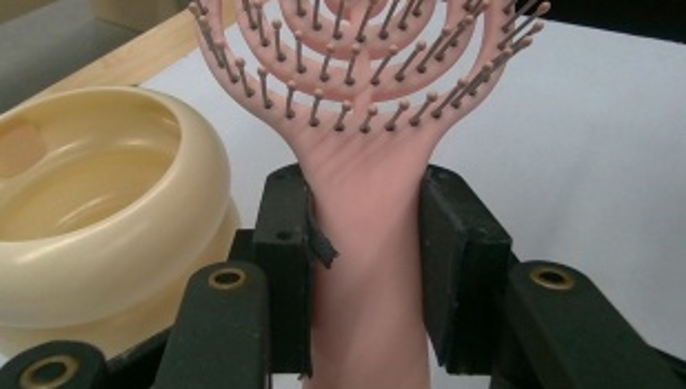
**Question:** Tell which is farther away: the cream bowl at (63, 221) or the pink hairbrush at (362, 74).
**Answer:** cream bowl

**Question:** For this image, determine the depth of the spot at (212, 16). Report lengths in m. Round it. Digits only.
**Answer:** 0.10

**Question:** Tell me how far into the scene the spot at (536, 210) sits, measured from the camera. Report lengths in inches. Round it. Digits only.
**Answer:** 11

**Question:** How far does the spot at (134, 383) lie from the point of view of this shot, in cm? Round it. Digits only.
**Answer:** 7

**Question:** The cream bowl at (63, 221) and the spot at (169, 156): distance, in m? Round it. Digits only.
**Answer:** 0.06

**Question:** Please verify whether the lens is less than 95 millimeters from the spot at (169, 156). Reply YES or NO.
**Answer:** NO

